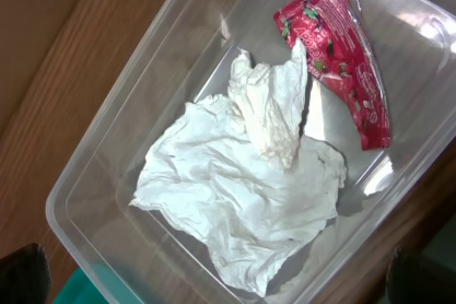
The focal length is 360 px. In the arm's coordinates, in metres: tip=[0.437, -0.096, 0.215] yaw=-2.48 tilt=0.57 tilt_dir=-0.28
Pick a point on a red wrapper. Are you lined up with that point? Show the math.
Red wrapper: pixel (318, 20)
Where the gripper would land: (308, 183)
Error right in the picture ≈ 0.007 m
Error up in the picture ≈ 0.131 m
Picture right, in the arm's axes = (cos(yaw), sin(yaw)) = (cos(-2.48), sin(-2.48)) = (-0.789, -0.614)
Picture up, in the arm's axes = (-sin(yaw), cos(yaw)) = (0.614, -0.789)
Move = error right · picture right + error up · picture up = 0.007 · (-0.789, -0.614) + 0.131 · (0.614, -0.789) = (0.075, -0.108) m
Target = tip + move = (0.437, -0.096) + (0.075, -0.108) = (0.512, -0.204) m
Length of the move = √(0.075² + (-0.108)²) = 0.131 m
Lined up (within 0.02 m)? 0.131 ≥ 0.02, so no
